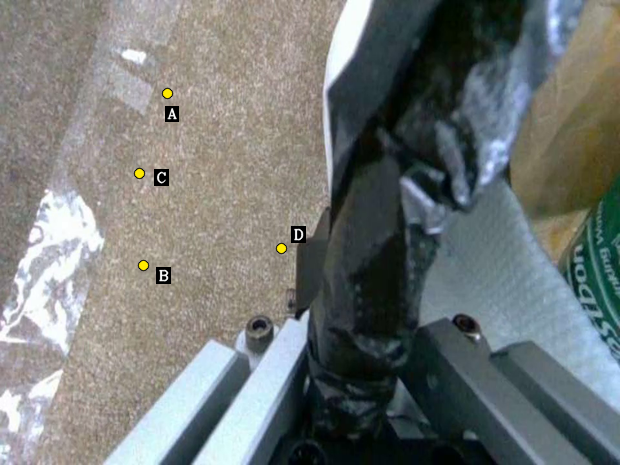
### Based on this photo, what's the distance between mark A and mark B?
Looks like 11.4 cm.

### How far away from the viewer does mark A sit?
That's 27.2 cm.

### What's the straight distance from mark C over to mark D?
Around 13.4 cm.

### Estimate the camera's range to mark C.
26.6 cm.

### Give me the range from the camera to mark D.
Somewhere near 30.2 cm.

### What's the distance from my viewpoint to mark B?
Somewhere near 26.8 cm.

